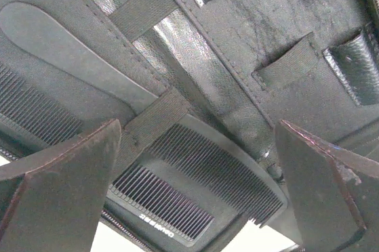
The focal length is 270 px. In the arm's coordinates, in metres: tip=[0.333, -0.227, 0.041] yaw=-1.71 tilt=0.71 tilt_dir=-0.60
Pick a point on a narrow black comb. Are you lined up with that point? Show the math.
Narrow black comb: at (167, 204)
Going straight down, the gripper lands at: (190, 118)
Offset right in the image ≈ -0.015 m
Offset up in the image ≈ -0.058 m
Image right, in the arm's axes = (cos(yaw), sin(yaw)) = (cos(-1.71), sin(-1.71)) = (-0.139, -0.990)
Image up, in the arm's axes = (-sin(yaw), cos(yaw)) = (0.990, -0.139)
Move = offset right * image right + offset up * image up = -0.015 * (-0.139, -0.990) + (-0.058) * (0.990, -0.139) = (-0.055, 0.023) m
New position = tip + move = (0.333, -0.227) + (-0.055, 0.023) = (0.278, -0.204) m
Length of the move = sqrt((-0.055)^2 + 0.023^2) = 0.060 m
Lined up (within 0.02 m)? 0.060 >= 0.02, so no
